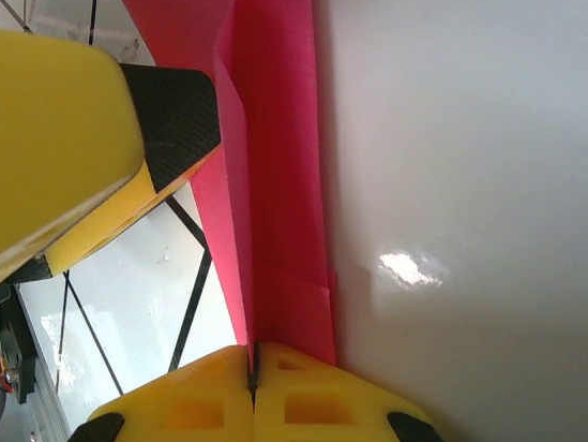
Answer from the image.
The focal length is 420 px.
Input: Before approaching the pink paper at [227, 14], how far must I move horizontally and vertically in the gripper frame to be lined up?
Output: You'd move 0.6 cm to the left and 7.0 cm up.
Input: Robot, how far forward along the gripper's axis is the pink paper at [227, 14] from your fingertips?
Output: I'd say 3.3 cm.
